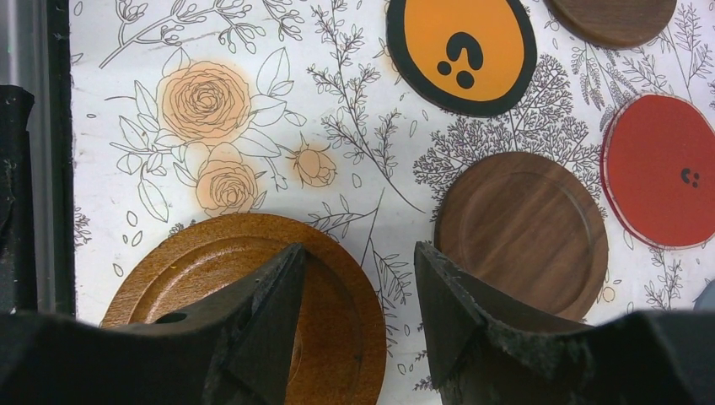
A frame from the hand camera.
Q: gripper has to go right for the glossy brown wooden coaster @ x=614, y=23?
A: Yes.
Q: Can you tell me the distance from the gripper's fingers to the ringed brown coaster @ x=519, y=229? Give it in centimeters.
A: 8.1 cm.
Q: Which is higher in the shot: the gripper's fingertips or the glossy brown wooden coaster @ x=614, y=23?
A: The glossy brown wooden coaster @ x=614, y=23.
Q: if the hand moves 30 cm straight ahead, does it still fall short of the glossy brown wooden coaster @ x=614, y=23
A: No.
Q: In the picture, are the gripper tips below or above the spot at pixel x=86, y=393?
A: Above.
